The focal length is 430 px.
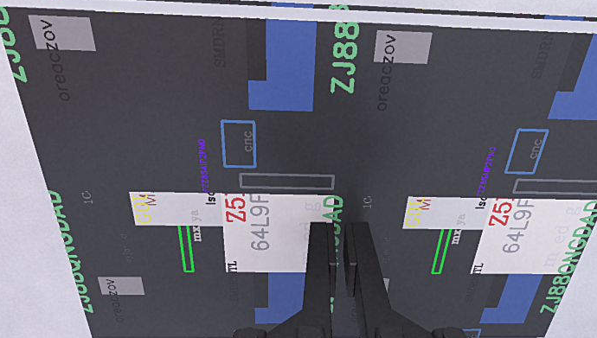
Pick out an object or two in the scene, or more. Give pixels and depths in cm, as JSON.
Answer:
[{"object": "book", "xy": [327, 133], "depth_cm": 13.3}]

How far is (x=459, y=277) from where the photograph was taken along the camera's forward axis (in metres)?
0.164

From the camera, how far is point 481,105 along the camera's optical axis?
128mm

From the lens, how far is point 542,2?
0.140 metres

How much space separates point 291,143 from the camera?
13.5 centimetres

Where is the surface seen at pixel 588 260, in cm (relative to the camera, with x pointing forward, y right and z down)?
(19.8, 13.7, 4.3)

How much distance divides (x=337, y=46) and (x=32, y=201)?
0.140 meters

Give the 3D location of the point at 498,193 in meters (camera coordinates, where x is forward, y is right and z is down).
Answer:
(0.145, 0.068, 0.008)

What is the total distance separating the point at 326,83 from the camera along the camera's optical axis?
125 mm

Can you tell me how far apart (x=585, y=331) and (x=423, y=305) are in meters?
0.118

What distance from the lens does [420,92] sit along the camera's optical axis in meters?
0.126

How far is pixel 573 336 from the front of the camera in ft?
0.738

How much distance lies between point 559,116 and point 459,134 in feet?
0.102

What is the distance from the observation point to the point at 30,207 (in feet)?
0.596
